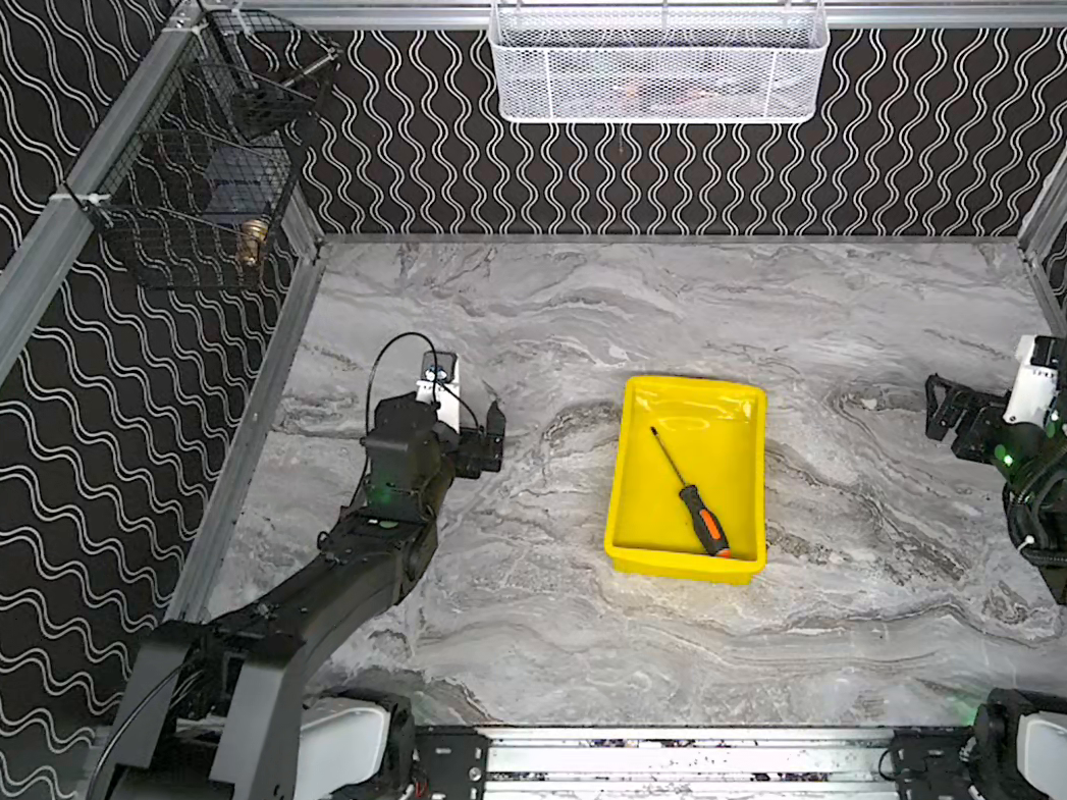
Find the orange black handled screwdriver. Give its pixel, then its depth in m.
(709, 527), 0.893 m
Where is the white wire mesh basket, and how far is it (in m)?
(687, 58), 0.615 m
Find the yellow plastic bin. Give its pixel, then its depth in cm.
(715, 434), 100.7 cm
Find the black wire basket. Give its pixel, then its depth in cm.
(196, 193), 95.4 cm
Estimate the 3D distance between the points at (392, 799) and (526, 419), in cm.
45.2
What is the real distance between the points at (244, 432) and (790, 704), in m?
0.80
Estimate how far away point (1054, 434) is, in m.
0.65
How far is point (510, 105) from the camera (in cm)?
92.7
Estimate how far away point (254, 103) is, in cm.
95.3
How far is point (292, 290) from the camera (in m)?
1.23
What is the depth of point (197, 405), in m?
0.97
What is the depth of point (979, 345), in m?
1.10
